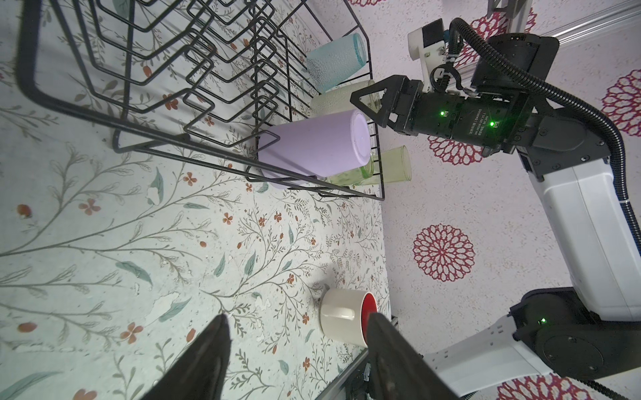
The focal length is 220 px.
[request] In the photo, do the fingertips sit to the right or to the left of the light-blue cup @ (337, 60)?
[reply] left
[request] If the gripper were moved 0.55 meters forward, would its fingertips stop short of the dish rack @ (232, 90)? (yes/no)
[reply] No.
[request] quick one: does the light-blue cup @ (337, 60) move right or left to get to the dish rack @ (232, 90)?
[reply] left
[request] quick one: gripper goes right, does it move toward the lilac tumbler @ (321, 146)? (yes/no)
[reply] Yes.
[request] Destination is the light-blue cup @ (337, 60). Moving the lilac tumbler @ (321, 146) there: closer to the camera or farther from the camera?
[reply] farther
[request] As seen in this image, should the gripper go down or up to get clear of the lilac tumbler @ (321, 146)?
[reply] down
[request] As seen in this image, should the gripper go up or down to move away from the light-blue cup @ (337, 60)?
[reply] down
